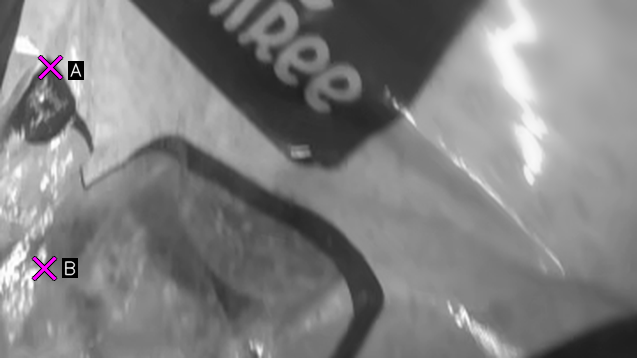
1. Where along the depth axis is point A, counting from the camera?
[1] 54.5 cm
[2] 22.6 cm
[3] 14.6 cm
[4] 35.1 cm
[3] 14.6 cm
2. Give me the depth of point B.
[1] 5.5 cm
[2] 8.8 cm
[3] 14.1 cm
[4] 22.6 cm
[3] 14.1 cm
